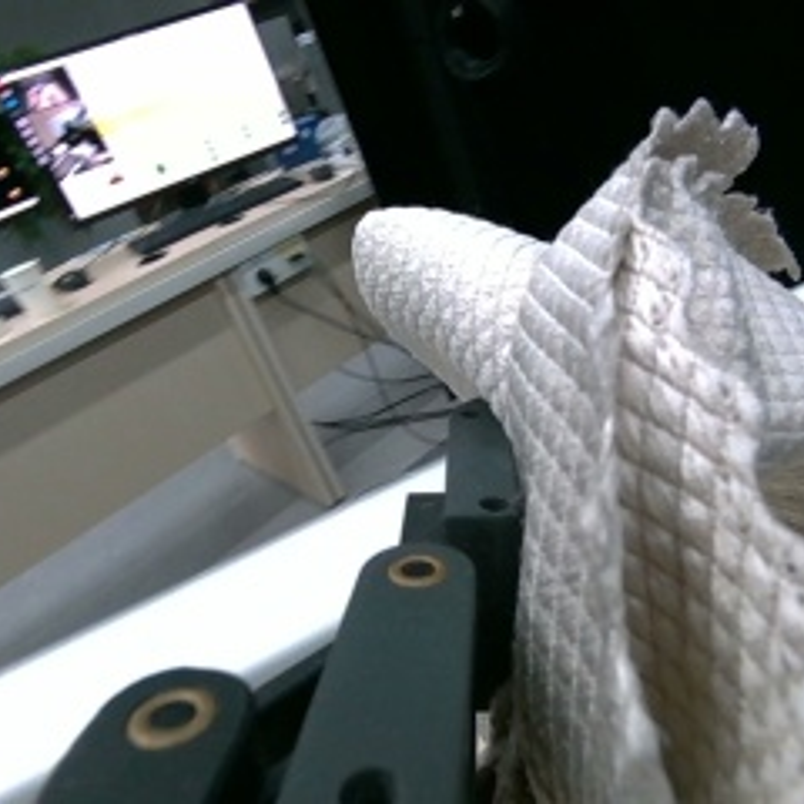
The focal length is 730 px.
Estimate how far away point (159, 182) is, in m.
1.826
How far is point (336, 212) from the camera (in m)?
1.739
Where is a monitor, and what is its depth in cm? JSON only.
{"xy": [152, 108], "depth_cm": 176.4}
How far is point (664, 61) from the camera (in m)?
1.149
